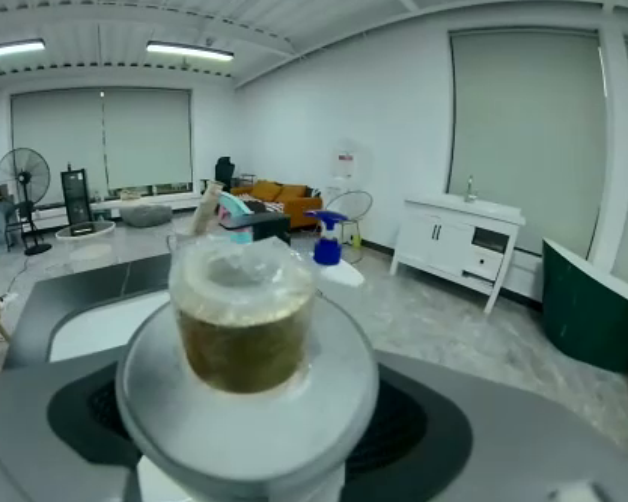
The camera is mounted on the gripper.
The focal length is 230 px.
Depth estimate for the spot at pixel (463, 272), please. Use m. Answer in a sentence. It's about 1.90 meters away.
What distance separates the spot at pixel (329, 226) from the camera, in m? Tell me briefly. Roughly 0.25 meters.
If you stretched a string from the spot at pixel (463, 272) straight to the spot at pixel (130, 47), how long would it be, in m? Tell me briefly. ~5.10 meters
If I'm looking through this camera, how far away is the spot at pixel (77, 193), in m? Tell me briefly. Depth: 2.22 meters.
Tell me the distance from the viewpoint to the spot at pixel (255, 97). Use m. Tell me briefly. 3.86 meters from the camera.
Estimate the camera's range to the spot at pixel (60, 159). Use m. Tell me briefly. Looks like 2.24 meters.
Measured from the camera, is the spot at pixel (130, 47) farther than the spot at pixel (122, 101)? no
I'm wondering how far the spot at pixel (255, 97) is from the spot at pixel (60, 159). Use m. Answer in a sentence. The distance is about 3.95 meters.
